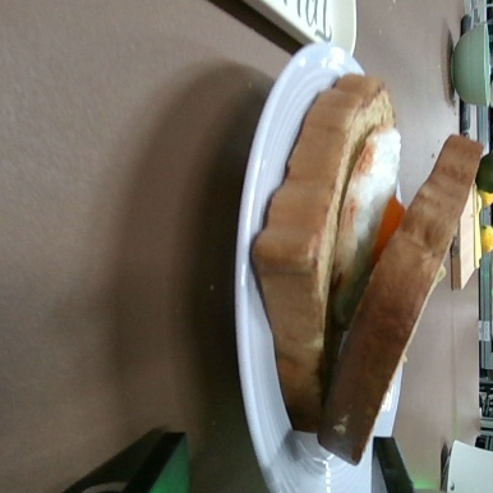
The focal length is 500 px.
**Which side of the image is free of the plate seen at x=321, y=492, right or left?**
left

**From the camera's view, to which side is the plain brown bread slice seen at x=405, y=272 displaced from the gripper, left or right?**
right

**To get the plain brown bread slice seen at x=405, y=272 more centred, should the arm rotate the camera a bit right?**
yes

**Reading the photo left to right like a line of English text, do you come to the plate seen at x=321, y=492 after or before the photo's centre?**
after

